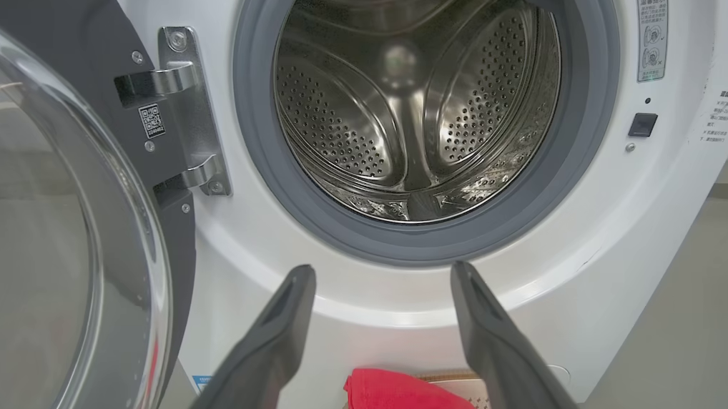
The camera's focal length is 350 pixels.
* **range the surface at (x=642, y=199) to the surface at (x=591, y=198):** 4.9 cm
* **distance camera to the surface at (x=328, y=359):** 47.9 cm
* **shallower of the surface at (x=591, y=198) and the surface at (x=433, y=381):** The surface at (x=591, y=198)
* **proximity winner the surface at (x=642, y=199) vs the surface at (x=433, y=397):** The surface at (x=642, y=199)
